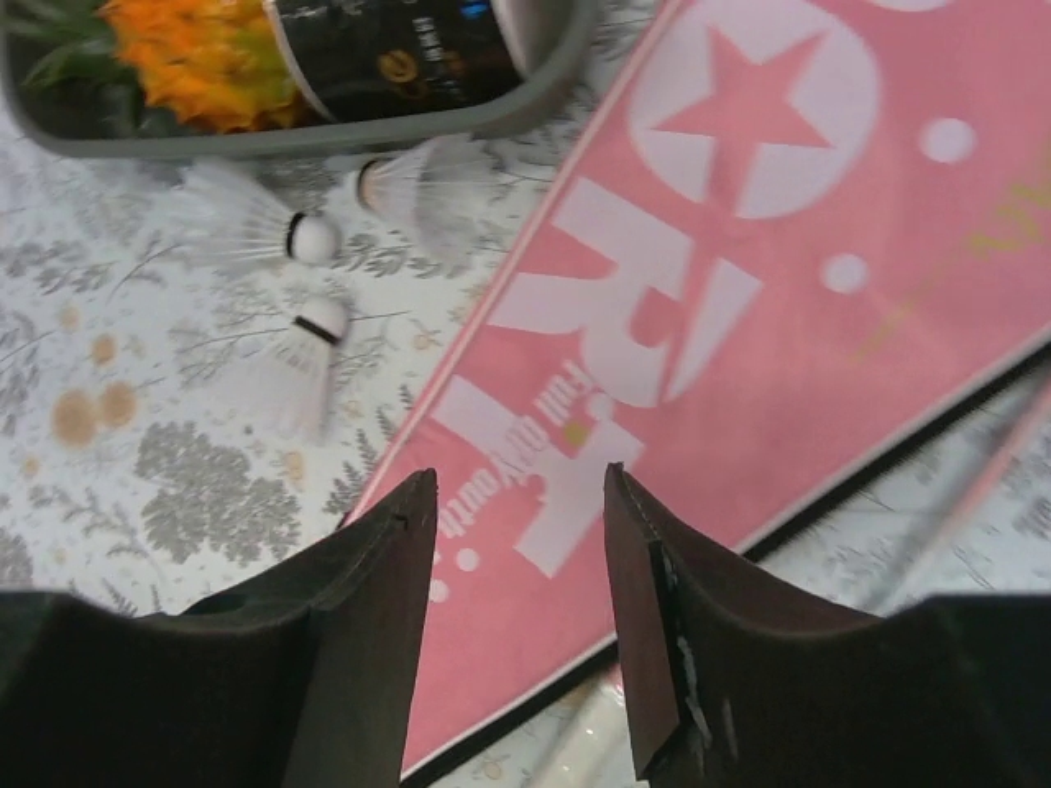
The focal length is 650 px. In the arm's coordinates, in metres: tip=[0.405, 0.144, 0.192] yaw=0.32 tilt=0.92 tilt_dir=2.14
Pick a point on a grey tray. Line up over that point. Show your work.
Grey tray: at (63, 127)
Where the gripper would land: (630, 444)
Gap right in the picture ≈ -0.320 m
Gap up in the picture ≈ 0.178 m
Picture right, in the arm's axes = (cos(yaw), sin(yaw)) = (cos(0.32), sin(0.32)) = (0.949, 0.315)
Picture up, in the arm's axes = (-sin(yaw), cos(yaw)) = (-0.315, 0.949)
Move = gap right · picture right + gap up · picture up = -0.320 · (0.949, 0.315) + 0.178 · (-0.315, 0.949) = (-0.360, 0.068) m
New position = tip + move = (0.405, 0.144) + (-0.360, 0.068) = (0.045, 0.212) m
Distance to move = √((-0.360)² + 0.068²) = 0.366 m
Lined up before the move (within 0.02 m)? 0.366 ≥ 0.02, so no
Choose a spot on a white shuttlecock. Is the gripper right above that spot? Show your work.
White shuttlecock: at (279, 384)
Where the gripper would land: (630, 444)
Gap right in the picture ≈ -0.211 m
Gap up in the picture ≈ 0.030 m
Picture right, in the arm's axes = (cos(yaw), sin(yaw)) = (cos(0.32), sin(0.32)) = (0.949, 0.315)
Picture up, in the arm's axes = (-sin(yaw), cos(yaw)) = (-0.315, 0.949)
Move = gap right · picture right + gap up · picture up = -0.211 · (0.949, 0.315) + 0.030 · (-0.315, 0.949) = (-0.210, -0.038) m
New position = tip + move = (0.405, 0.144) + (-0.210, -0.038) = (0.195, 0.106) m
Distance to move = √((-0.210)² + (-0.038)²) = 0.213 m
Lined up (within 0.02 m)? 0.213 ≥ 0.02, so no
